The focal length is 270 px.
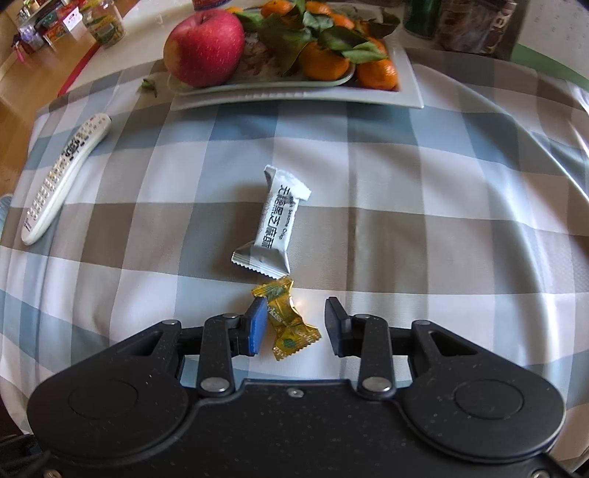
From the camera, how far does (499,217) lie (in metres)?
0.196

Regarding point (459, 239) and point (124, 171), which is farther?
point (124, 171)

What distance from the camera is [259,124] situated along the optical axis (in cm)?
24.2

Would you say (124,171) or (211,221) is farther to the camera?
(124,171)

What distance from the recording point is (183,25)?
0.172m

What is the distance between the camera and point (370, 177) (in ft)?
0.716

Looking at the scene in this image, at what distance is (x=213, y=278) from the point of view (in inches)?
7.98

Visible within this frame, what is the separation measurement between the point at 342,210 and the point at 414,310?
0.095 meters

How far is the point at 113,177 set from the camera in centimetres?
24.1

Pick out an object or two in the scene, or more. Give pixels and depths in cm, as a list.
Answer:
- gold candy [291,324]: 14.0 cm

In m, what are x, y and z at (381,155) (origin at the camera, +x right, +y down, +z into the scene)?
(0.073, -0.074, 0.223)

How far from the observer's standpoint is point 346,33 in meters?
0.177

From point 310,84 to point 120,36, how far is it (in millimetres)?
481

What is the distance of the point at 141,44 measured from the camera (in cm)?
33.0

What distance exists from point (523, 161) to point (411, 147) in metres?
0.139

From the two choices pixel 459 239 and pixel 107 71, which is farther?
pixel 107 71

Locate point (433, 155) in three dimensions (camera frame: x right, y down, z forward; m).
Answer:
(0.123, -0.077, 0.220)

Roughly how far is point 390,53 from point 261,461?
336 millimetres
